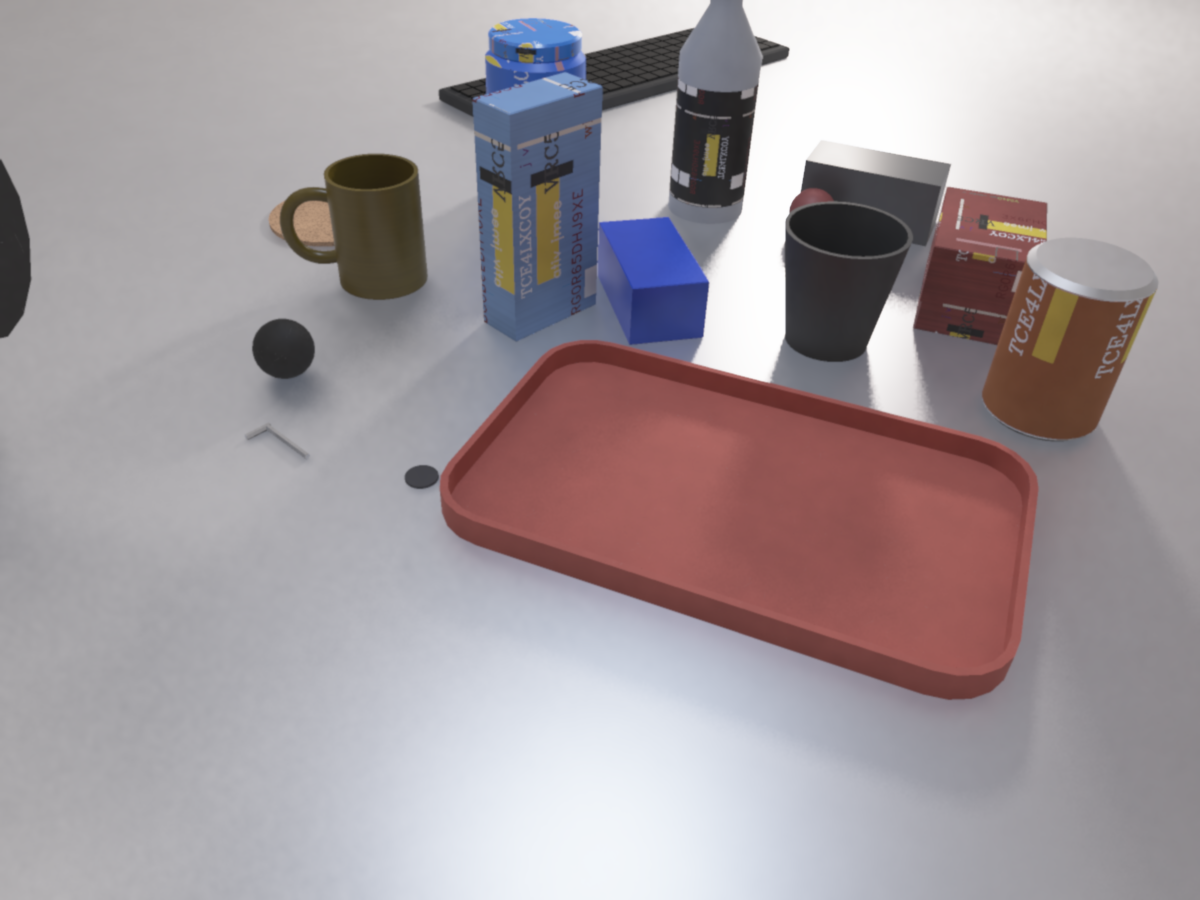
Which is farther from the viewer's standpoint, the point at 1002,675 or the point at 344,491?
the point at 344,491

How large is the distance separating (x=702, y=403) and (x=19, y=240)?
0.430 meters

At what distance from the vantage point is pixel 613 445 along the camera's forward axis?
61.0 centimetres

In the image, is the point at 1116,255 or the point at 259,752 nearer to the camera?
the point at 259,752

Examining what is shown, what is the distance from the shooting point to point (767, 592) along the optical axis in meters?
0.517

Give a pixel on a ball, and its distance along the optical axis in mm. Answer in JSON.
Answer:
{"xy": [283, 348], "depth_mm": 634}

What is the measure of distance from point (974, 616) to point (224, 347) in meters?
0.514

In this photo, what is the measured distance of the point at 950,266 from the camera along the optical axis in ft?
2.286

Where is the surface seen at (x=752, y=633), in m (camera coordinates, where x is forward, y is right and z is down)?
(0.495, 0.077, 0.092)

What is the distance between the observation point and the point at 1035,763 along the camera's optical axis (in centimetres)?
44.5

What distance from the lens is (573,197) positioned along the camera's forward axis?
67.5 cm

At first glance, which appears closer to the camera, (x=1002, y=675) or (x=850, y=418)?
(x=1002, y=675)

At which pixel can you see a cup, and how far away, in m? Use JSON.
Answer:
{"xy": [836, 284], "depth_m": 0.648}

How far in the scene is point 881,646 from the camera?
471 millimetres

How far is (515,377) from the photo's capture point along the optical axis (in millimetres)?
670

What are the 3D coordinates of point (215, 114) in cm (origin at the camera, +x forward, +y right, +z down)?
(102.8, -40.1, -35.0)

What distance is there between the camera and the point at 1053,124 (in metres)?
1.078

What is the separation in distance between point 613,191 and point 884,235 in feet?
0.988

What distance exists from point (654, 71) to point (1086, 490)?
2.419ft
